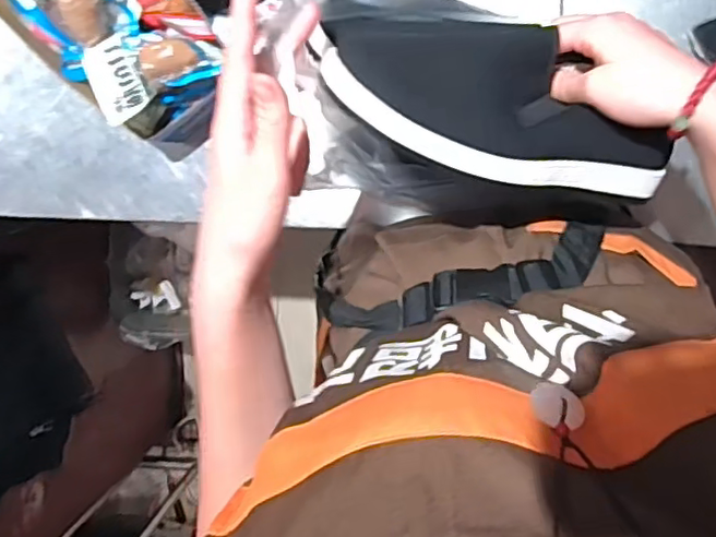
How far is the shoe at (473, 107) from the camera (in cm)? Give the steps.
Edges: (323, 91), (672, 141)
Real size across the view: about 23.6 cm
Size in the image = sqrt((672 - 323)^2 + (141 - 91)^2) = 353 px
Focal length: about 670 px
Distance from the camera = focal length * real size / size in the image = 670 * 23.6 / 353 = 44.8 cm
